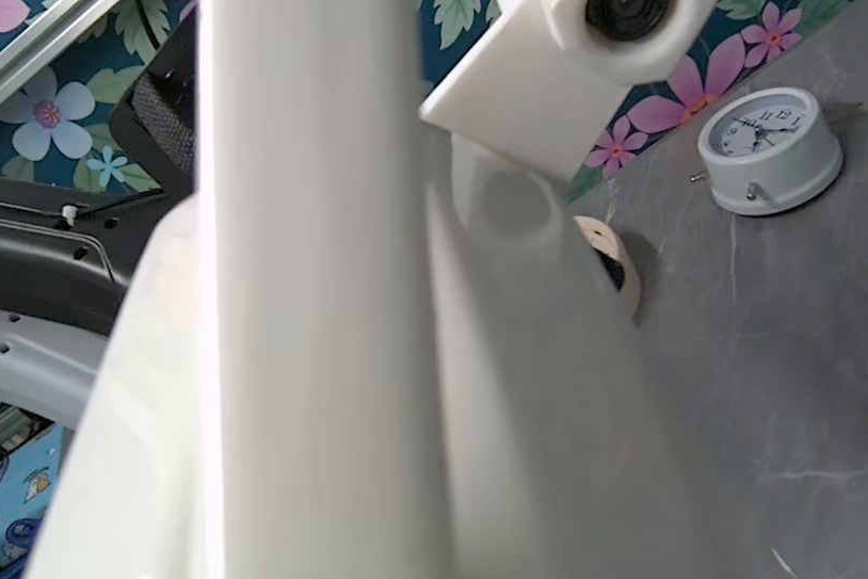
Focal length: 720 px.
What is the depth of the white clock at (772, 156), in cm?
54.3
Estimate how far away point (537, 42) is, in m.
0.18
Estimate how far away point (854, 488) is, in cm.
35.6
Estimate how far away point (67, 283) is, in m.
0.32
